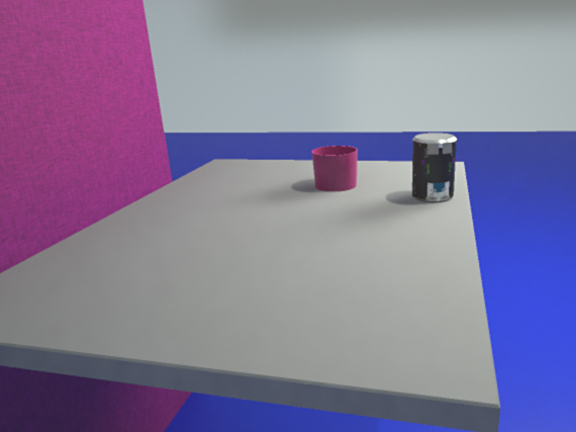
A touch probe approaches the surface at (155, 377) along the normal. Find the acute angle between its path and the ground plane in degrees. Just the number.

0

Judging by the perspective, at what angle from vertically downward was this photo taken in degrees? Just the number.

70

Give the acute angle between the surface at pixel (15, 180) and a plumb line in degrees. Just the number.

0

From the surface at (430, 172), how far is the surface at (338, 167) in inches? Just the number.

7

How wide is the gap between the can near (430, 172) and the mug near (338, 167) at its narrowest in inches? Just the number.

5

